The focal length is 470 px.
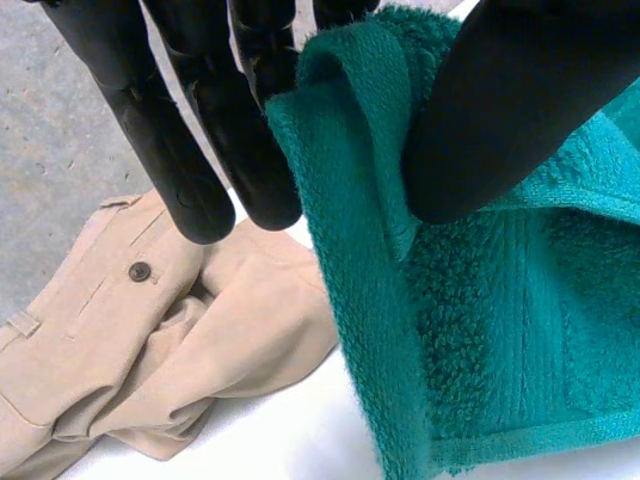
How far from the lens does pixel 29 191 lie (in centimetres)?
56.6

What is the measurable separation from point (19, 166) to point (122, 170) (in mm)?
113

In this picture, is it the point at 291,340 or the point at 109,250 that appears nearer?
the point at 291,340

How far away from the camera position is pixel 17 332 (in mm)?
366

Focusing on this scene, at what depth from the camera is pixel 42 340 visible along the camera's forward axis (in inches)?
13.42

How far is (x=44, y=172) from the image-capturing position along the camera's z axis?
56.8cm

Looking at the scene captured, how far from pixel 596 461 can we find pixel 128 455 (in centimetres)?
28.4

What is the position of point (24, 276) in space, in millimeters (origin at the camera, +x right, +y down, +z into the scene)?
(-367, 45, 585)

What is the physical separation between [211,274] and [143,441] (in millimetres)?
135

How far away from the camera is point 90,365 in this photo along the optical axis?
0.996ft

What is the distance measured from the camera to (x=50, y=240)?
23.20 inches

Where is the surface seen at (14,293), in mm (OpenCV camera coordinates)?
(-378, 66, 584)

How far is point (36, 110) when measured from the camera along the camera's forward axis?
0.550m

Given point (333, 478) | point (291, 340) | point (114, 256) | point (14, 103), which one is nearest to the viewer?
point (333, 478)

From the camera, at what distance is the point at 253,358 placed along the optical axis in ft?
0.894

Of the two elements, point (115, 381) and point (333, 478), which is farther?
point (115, 381)

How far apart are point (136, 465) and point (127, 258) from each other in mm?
145

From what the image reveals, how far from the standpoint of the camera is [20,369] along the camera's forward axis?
32.8 cm

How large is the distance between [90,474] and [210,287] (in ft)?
0.505

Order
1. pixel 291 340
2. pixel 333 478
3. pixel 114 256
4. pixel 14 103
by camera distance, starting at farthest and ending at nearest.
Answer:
pixel 14 103 → pixel 114 256 → pixel 291 340 → pixel 333 478

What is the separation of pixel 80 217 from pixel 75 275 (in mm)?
249

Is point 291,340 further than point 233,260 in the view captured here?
No

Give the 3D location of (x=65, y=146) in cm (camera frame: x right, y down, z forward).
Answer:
(-31.1, -11.4, 57.2)
